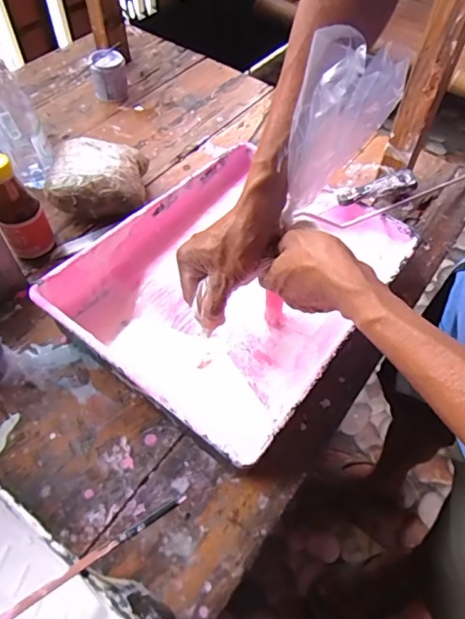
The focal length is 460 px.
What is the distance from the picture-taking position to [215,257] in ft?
1.280

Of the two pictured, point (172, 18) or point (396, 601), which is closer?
point (396, 601)

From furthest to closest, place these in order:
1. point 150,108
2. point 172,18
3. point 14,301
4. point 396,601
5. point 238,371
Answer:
1. point 172,18
2. point 396,601
3. point 150,108
4. point 14,301
5. point 238,371

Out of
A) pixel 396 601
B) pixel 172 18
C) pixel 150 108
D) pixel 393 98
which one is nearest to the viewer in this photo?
pixel 393 98

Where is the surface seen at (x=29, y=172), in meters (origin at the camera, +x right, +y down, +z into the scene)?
(-0.290, -0.197, 0.655)

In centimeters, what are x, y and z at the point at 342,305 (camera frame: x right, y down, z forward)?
(7.7, -0.4, 32.3)

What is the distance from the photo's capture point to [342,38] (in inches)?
12.59

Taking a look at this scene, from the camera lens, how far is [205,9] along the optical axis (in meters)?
1.692

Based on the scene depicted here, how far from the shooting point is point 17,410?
0.478 metres

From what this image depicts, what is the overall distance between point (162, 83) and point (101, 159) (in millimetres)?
321

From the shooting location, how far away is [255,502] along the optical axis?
0.436 m

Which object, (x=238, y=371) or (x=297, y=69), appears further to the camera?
(x=238, y=371)

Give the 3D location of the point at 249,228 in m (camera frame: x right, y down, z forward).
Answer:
(0.014, -0.068, 0.380)

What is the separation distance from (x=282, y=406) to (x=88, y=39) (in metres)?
0.814

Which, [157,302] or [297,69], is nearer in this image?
[297,69]

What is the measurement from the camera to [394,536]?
107.1cm

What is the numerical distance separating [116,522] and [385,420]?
3.111 feet

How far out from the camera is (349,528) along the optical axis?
1080 millimetres

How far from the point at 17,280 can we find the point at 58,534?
280 mm

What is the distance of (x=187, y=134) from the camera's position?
0.726m

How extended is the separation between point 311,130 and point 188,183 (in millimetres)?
264

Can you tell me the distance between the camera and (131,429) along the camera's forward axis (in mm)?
469

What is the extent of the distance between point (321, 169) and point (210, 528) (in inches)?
12.79
